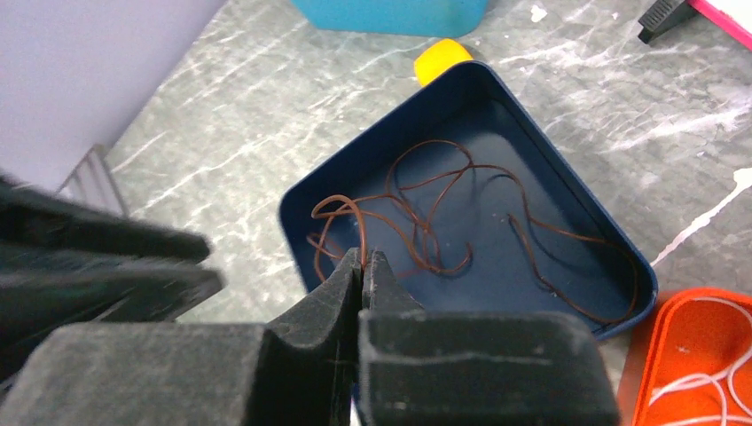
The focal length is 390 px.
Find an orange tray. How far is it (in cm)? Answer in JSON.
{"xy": [693, 337], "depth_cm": 21.6}
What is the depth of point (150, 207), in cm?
44.5
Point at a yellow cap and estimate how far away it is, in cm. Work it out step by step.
Location: (445, 53)
Edge pixels: (415, 72), (462, 47)
Span in pixels = √((462 - 415)² + (72 - 47)²) = 53 px
Real span ≈ 4.0 cm
Distance = focal length · real span / span in pixels = 390 · 4.0 / 53 = 29.4 cm
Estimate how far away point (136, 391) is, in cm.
3.0
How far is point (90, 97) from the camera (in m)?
0.46
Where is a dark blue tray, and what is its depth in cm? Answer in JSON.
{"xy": [466, 110], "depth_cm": 29.9}
